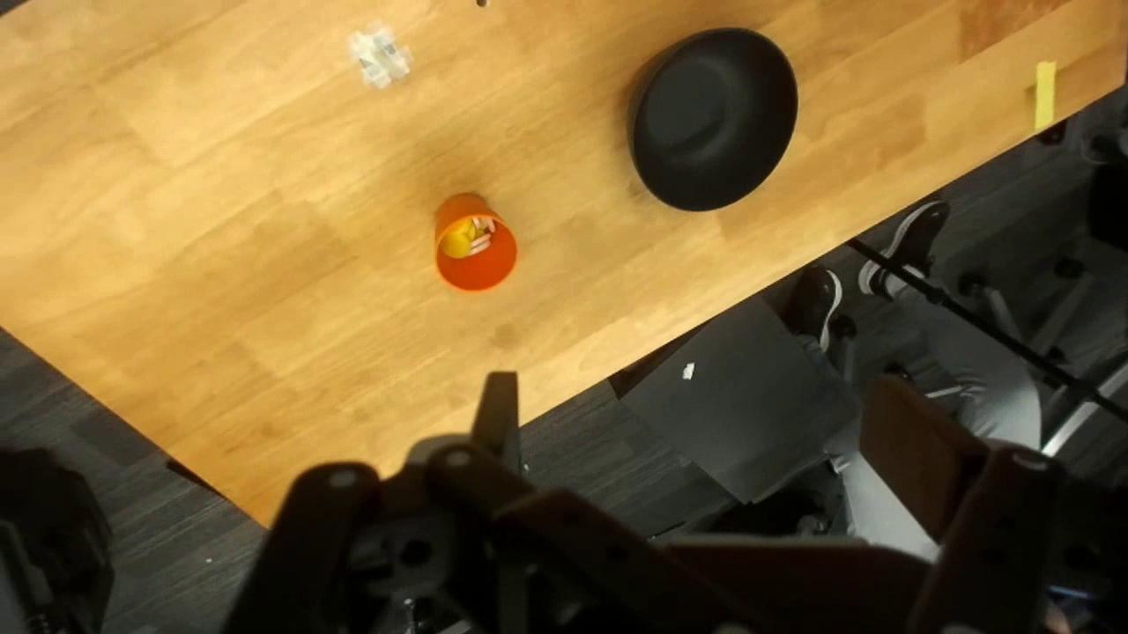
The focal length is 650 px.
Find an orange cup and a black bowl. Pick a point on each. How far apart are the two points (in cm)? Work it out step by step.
Orange cup: at (483, 269), depth ≈ 62.0 cm
Black bowl: at (714, 119), depth ≈ 66.9 cm
Offset in the image plane ≈ 28.2 cm
Depth offset = 66.9 − 62.0 = 4.9 cm
Straight-line distance = √(offset in the image plane² + depth offset²) = √(28.2² + 4.9²) = 28.6 cm
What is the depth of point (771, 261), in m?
0.799
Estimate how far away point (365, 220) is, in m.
0.629
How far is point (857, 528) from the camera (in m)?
1.522
